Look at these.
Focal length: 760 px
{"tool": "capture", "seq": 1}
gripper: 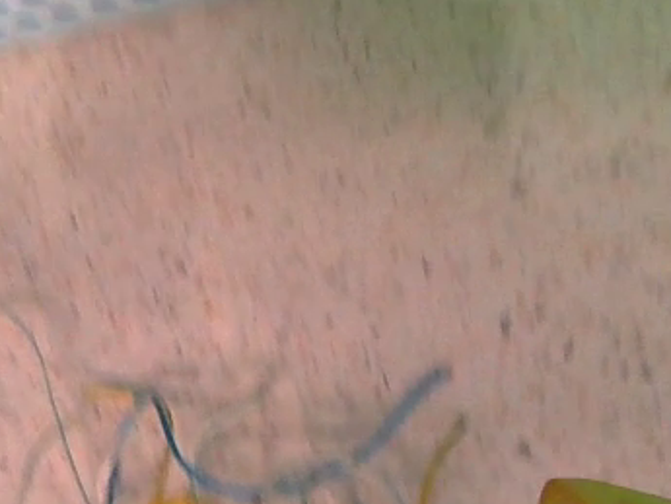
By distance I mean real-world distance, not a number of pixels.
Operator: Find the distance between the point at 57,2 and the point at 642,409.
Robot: 0.195 metres
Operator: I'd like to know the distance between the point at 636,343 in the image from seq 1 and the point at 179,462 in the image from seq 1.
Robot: 0.133 metres
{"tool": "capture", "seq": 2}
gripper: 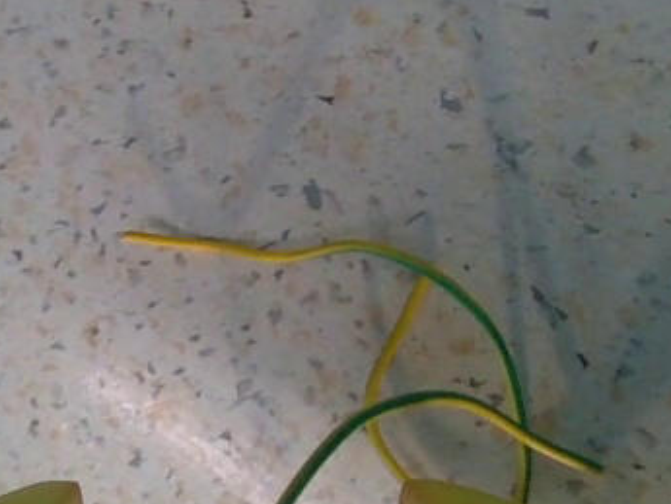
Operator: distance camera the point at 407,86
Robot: 0.123 metres
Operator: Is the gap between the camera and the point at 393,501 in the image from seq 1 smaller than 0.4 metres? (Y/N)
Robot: Y
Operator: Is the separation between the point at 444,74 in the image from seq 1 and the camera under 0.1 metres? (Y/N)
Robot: N
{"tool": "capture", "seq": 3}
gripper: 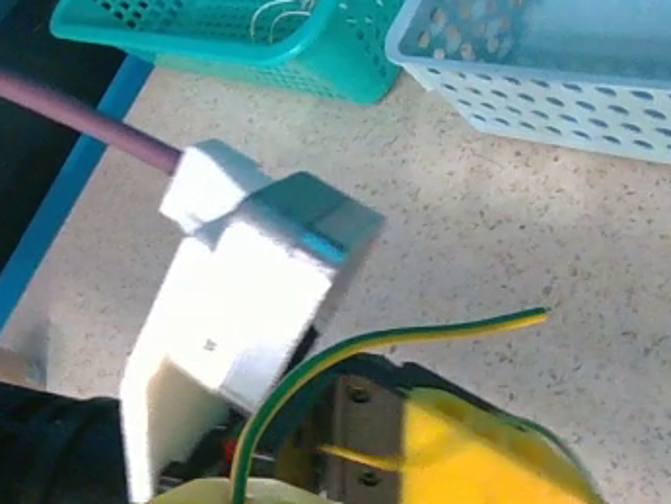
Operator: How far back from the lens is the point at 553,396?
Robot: 0.357 metres
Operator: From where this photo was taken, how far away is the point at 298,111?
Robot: 0.548 metres
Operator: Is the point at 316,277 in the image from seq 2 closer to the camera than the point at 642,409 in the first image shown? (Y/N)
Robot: Y
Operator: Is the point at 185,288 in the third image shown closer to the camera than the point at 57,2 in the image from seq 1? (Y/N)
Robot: Y
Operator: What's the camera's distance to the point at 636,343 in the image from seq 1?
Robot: 0.197 metres
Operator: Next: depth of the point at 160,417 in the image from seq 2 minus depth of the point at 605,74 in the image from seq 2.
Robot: 0.024 metres
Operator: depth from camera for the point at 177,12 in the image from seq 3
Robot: 0.690 metres
